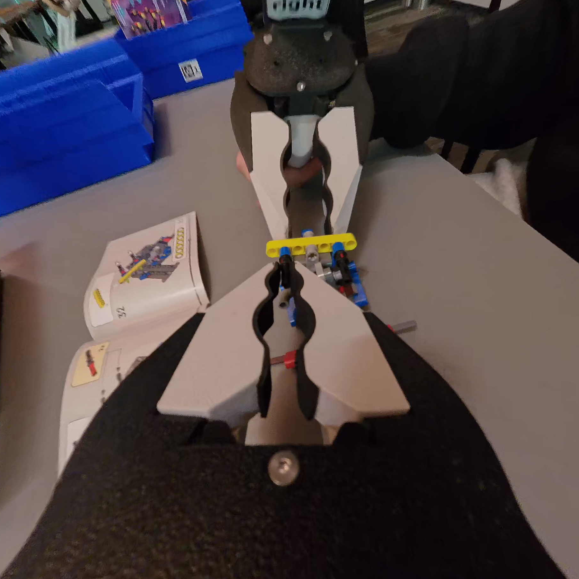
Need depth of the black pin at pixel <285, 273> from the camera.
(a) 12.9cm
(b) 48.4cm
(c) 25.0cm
a
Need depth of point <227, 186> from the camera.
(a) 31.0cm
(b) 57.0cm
a
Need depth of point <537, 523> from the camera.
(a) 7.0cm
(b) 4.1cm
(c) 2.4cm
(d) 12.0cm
d
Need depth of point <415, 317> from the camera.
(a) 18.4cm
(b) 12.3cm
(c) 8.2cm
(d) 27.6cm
a
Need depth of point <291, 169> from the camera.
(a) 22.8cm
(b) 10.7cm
a
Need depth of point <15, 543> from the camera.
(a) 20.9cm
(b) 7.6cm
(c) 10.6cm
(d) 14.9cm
d
